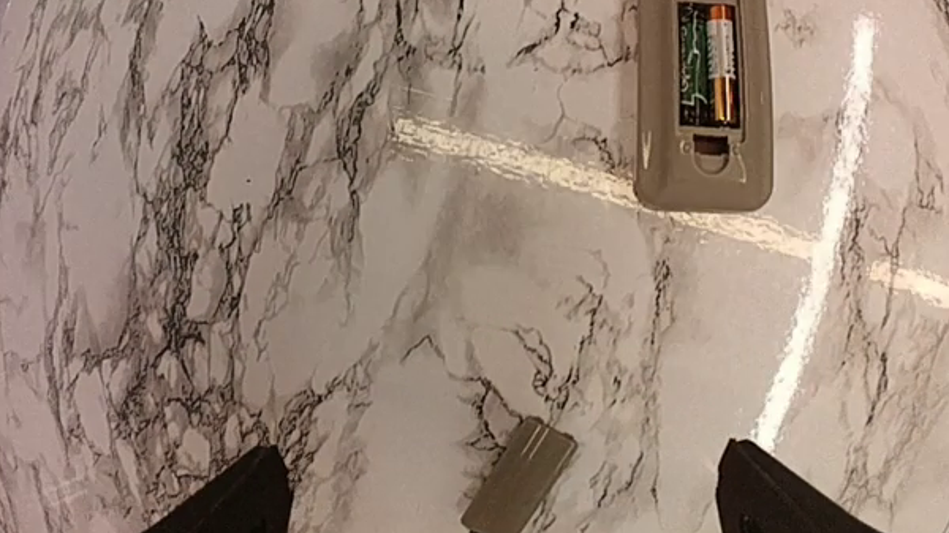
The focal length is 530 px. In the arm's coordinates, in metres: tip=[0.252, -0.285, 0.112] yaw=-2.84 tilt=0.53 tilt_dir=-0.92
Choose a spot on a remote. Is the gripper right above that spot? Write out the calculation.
Remote: at (660, 68)
Where the gripper would land: (558, 364)
Error right in the image ≈ 0.040 m
Error up in the image ≈ 0.104 m
Image right, in the arm's axes = (cos(yaw), sin(yaw)) = (cos(-2.84), sin(-2.84)) = (-0.955, -0.297)
Image up, in the arm's axes = (-sin(yaw), cos(yaw)) = (0.297, -0.955)
Move = error right × image right + error up × image up = 0.040 × (-0.955, -0.297) + 0.104 × (0.297, -0.955) = (-0.007, -0.111) m
Target = tip + move = (0.252, -0.285) + (-0.007, -0.111) = (0.245, -0.396) m
Length of the move = √((-0.007)² + (-0.111)²) = 0.111 m
Lined up (within 0.02 m)? 0.111 ≥ 0.02, so no
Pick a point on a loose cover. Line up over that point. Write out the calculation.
Loose cover: at (519, 480)
Where the gripper would land: (558, 364)
Error right in the image ≈ -0.015 m
Error up in the image ≈ -0.049 m
Image right, in the arm's axes = (cos(yaw), sin(yaw)) = (cos(-2.84), sin(-2.84)) = (-0.955, -0.297)
Image up, in the arm's axes = (-sin(yaw), cos(yaw)) = (0.297, -0.955)
Move = error right × image right + error up × image up = -0.015 × (-0.955, -0.297) + (-0.049) × (0.297, -0.955) = (0.000, 0.051) m
Target = tip + move = (0.252, -0.285) + (0.000, 0.051) = (0.252, -0.234) m
Length of the move = √(0.000² + 0.051²) = 0.051 m
Lined up before moving (within 0.02 m)? 0.051 ≥ 0.02, so no
